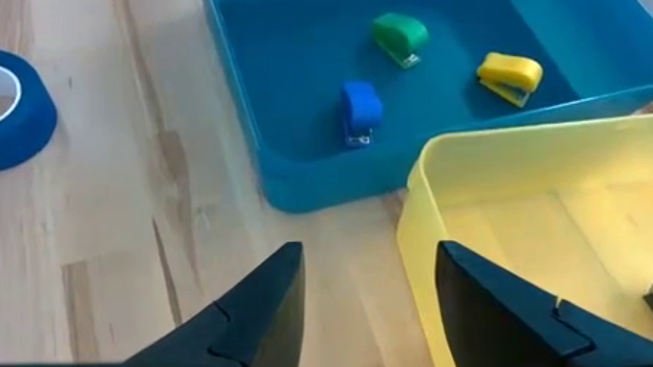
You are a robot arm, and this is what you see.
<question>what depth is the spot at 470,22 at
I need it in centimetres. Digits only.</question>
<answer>35</answer>
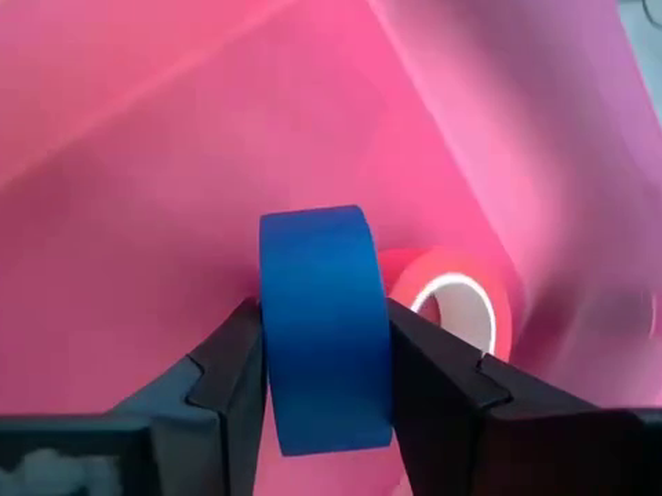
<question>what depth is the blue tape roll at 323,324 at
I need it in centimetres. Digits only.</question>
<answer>9</answer>
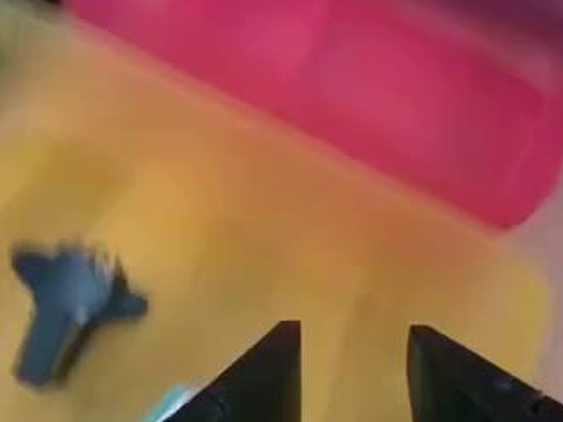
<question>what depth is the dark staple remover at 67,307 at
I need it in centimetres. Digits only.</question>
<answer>18</answer>
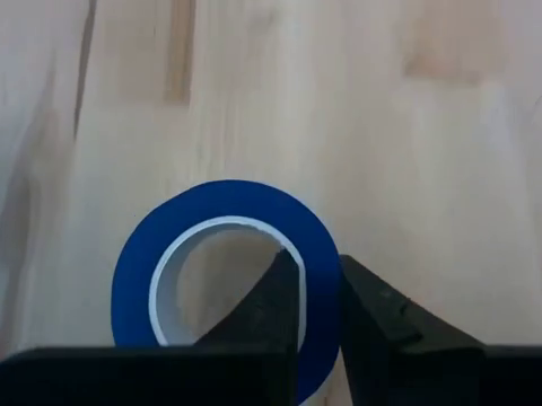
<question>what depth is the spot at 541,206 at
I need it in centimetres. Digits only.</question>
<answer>13</answer>
